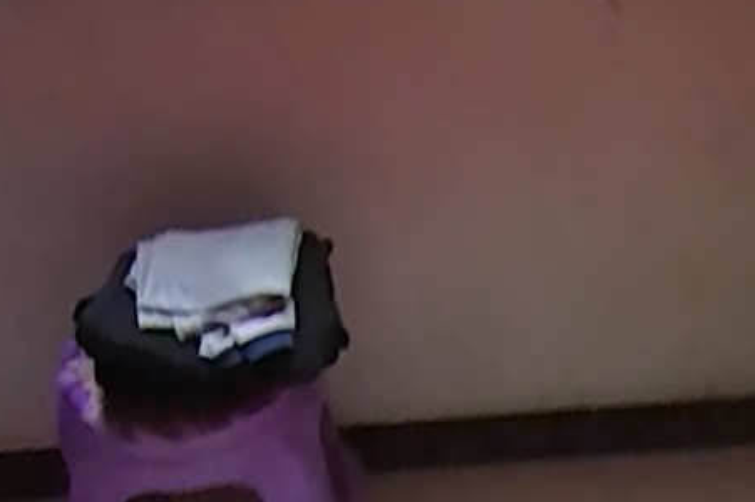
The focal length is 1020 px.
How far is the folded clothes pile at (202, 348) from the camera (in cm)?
104.8
